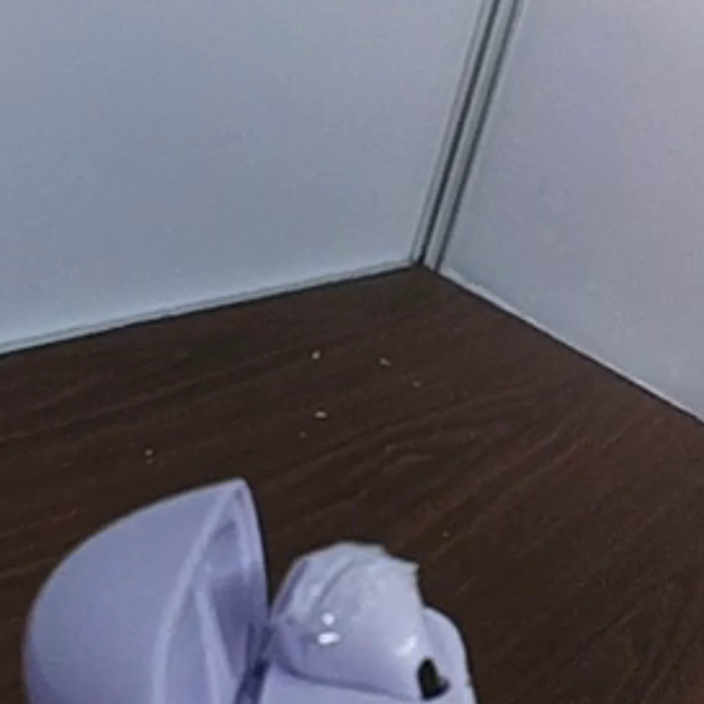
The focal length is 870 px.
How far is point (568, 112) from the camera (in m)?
0.853
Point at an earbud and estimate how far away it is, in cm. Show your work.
Position in the image: (349, 617)
Edges: (280, 599), (426, 632)
Apparent size = √((426 - 280)² + (632 - 599)²) = 150 px
True size ≈ 1.4 cm
Distance from the camera = focal length · true size / apparent size = 870 · 1.4 / 150 = 8.1 cm
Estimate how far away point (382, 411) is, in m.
0.638
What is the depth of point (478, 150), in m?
0.929
